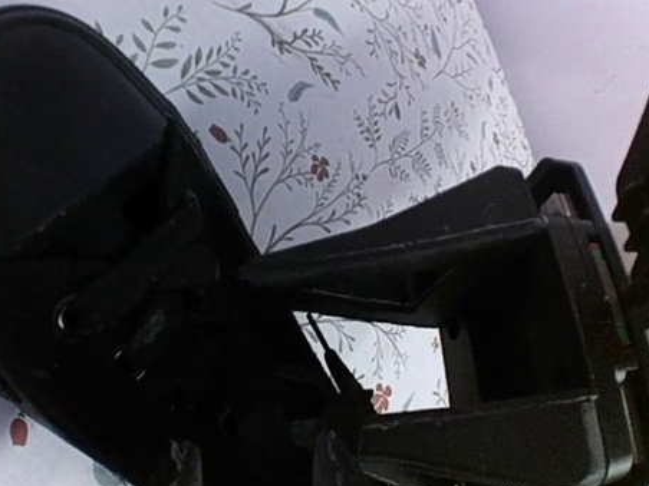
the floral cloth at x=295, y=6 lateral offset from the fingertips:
Right: 2 cm.
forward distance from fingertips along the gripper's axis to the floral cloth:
21 cm.
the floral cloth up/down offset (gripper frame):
Up: 8 cm.
